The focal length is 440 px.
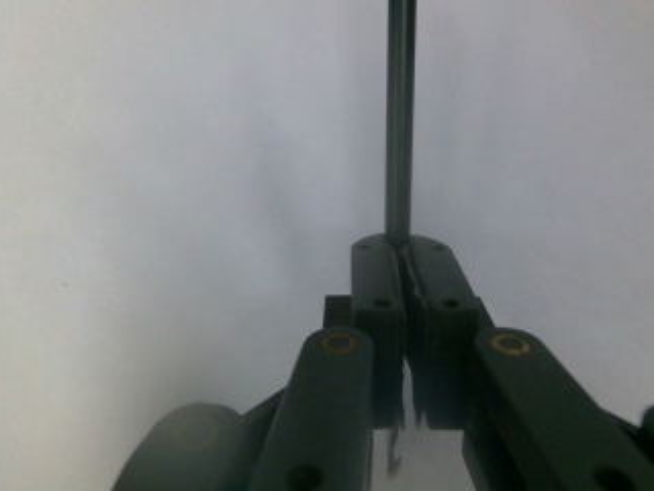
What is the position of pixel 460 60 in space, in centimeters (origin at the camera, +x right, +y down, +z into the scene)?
(3.6, -5.0, 11.7)

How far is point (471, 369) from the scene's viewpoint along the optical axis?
6.8 cm

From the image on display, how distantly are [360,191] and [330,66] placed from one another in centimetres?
3.6

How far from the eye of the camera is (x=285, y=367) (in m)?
0.131

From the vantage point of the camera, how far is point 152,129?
0.436 ft

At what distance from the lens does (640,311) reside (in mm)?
114

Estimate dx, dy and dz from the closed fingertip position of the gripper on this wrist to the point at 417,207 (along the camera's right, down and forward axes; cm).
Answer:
(0.9, -1.9, 1.0)

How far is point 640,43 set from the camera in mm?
109

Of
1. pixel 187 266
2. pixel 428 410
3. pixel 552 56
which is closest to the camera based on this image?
pixel 428 410

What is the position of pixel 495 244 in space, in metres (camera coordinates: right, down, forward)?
(0.046, 0.000, 0.119)

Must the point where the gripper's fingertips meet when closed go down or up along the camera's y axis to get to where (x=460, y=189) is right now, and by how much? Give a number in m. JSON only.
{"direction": "up", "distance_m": 0.024}

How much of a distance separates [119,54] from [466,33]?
0.099 m

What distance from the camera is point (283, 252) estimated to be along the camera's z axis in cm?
12.9

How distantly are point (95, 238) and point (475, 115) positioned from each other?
0.117 metres

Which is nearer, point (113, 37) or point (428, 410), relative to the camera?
point (428, 410)

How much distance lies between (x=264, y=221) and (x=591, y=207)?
3.55 inches

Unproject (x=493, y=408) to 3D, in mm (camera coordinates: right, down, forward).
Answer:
(23, 22, 60)

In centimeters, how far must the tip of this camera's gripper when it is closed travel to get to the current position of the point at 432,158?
3.6

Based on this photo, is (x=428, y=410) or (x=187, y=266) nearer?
(x=428, y=410)

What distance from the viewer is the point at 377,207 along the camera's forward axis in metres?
0.124

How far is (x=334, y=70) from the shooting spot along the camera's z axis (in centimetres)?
12.3

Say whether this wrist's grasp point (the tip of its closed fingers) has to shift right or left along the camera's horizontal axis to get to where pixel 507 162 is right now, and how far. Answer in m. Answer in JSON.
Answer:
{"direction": "right", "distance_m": 0.033}

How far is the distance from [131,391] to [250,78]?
0.330ft

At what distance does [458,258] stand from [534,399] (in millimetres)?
69

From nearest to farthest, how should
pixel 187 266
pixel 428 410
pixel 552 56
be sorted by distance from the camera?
pixel 428 410, pixel 552 56, pixel 187 266

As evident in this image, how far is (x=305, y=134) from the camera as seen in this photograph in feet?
0.412
